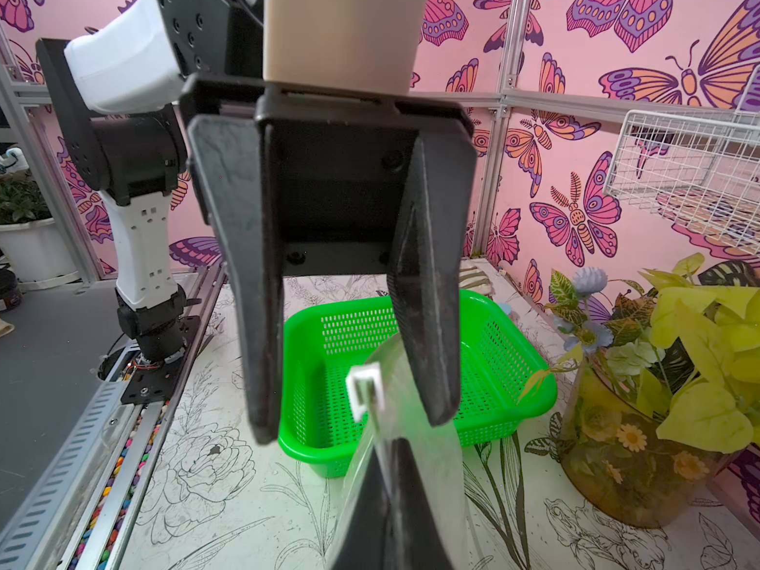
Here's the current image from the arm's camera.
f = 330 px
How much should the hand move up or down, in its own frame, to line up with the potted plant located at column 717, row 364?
8.8 cm down.

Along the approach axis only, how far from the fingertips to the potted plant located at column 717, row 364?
14.0 cm.

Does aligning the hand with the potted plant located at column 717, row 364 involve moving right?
Yes.

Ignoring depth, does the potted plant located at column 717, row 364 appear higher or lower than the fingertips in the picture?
Higher.

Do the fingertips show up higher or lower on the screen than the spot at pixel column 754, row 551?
Higher.

